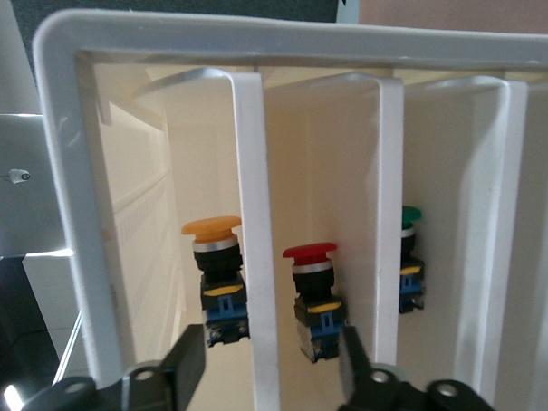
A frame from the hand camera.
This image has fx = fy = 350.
[request] Straight-line distance from the fingertips of the gripper to the yellow-capped button at column 216, row 272: greater than 200 mm?
Options: Yes | No
[reply] No
[request] In terms of horizontal position, does the red-capped button at column 312, row 293 sit left of the gripper?
Options: Yes | No
[reply] No
